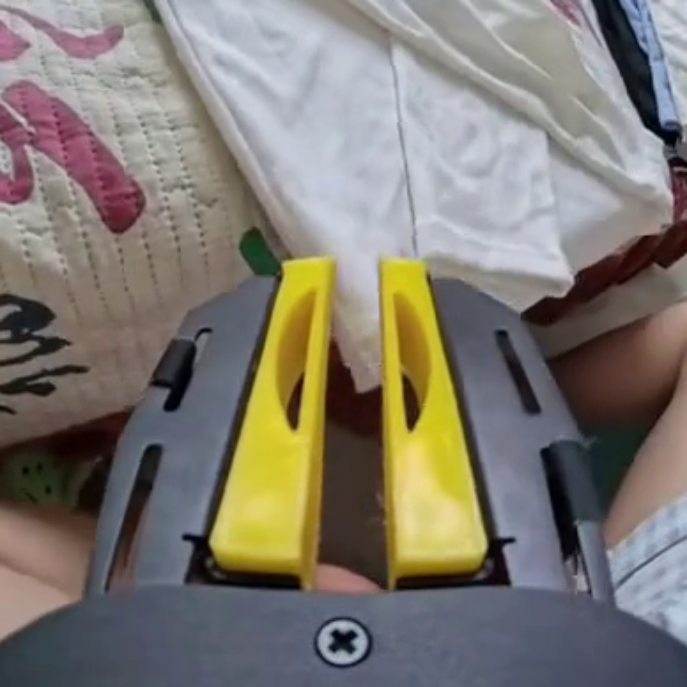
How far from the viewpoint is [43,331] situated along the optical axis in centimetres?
32.0

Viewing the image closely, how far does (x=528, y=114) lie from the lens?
515mm

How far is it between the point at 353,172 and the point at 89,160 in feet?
0.641

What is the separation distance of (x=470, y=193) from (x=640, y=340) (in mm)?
610

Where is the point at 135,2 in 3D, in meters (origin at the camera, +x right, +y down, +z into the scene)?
(-0.186, -0.289, 0.345)

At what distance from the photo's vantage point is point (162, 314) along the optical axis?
14.28 inches

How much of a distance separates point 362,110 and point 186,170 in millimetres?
168

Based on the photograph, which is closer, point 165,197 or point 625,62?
point 165,197

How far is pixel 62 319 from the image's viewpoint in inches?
12.56

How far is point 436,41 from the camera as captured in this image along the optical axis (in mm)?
453

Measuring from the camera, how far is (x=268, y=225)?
35.4 centimetres

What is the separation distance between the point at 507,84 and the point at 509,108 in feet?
0.135

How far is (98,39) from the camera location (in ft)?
1.040

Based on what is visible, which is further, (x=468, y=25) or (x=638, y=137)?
(x=638, y=137)

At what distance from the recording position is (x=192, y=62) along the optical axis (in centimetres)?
33.4

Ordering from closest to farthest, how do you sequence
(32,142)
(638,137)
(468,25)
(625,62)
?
(32,142)
(468,25)
(638,137)
(625,62)

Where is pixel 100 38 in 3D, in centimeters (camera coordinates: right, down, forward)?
(-19.8, -23.4, 31.9)

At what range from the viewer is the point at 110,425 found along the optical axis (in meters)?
0.494

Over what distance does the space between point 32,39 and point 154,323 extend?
9.46 inches

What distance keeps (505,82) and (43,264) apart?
51.7 cm

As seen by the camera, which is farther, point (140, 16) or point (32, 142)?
point (140, 16)

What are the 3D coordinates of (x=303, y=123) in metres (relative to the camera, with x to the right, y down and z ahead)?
(-0.032, -0.171, 0.364)

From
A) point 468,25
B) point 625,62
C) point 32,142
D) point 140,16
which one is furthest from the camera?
point 625,62
